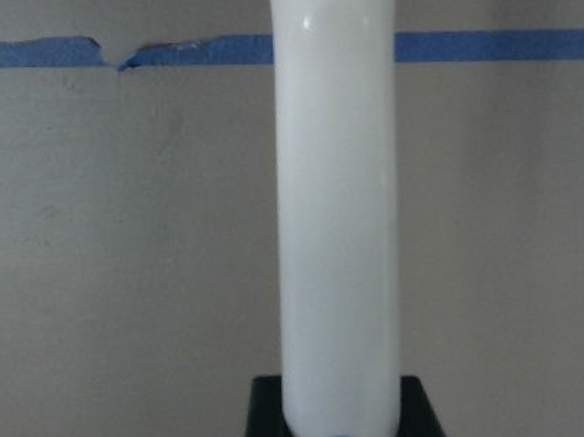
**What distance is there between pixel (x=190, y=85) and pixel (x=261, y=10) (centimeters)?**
3 cm

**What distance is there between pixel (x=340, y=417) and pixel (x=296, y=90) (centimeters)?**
7 cm

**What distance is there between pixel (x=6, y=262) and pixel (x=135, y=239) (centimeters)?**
5 cm

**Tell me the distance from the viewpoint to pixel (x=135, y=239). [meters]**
0.25 m

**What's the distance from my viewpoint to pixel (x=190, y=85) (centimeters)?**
22 cm

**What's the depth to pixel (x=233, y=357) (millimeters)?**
273 mm

